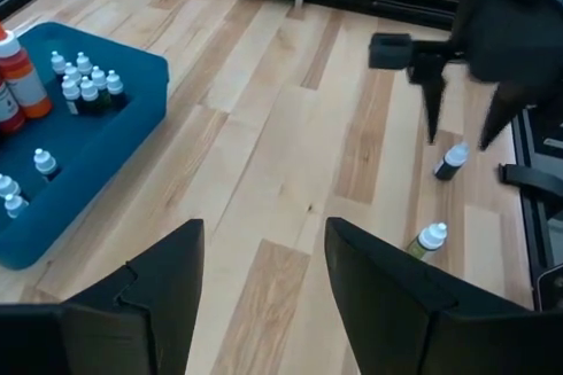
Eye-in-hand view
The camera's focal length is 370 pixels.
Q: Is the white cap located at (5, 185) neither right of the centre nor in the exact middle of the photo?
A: yes
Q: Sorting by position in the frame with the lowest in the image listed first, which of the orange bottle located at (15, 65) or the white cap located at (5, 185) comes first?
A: the white cap
